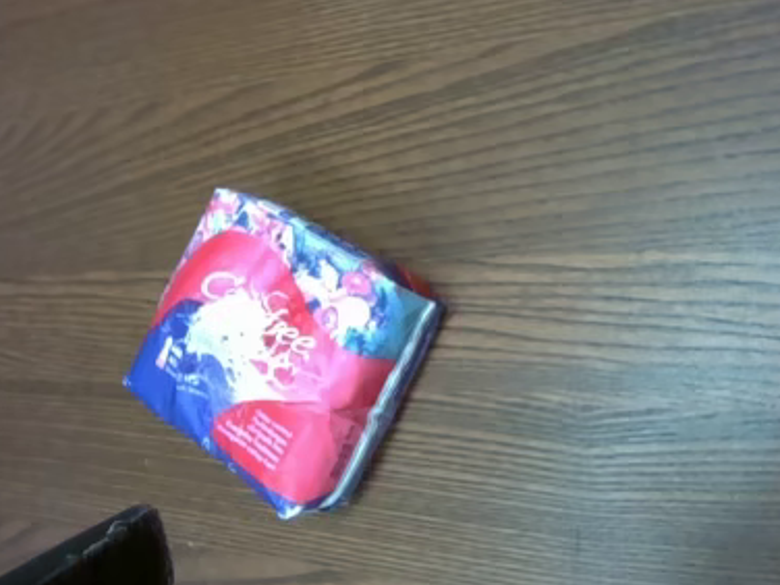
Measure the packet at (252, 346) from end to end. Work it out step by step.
Physical size ≈ 13.4 cm
Opposite edges: (163, 299), (392, 420)
Size in the image = √((392 − 163)² + (420 − 299)²) = 259 px
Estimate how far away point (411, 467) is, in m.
0.344
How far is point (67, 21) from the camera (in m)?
0.509
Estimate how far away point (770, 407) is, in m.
0.289
